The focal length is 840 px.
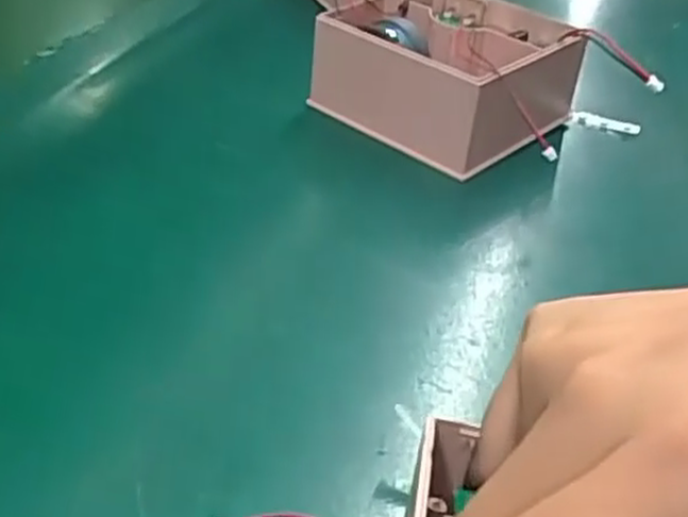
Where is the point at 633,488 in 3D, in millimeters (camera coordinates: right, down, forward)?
(43, 34, 129)

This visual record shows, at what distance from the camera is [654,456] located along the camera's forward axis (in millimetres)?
130

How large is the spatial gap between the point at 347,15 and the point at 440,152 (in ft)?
0.279

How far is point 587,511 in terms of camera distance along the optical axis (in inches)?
5.11

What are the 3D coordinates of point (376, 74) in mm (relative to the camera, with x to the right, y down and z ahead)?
(16, -88, 396)

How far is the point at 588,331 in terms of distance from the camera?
0.536 feet

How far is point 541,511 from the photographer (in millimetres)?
135

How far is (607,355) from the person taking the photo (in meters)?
0.152

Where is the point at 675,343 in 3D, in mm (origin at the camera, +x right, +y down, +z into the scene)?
(59, 15, 154)

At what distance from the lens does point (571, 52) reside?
0.408 metres

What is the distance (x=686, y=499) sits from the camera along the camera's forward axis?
0.417 ft

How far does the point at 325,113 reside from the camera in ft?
1.413

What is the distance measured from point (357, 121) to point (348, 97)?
13 mm

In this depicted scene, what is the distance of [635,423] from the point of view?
0.135 meters
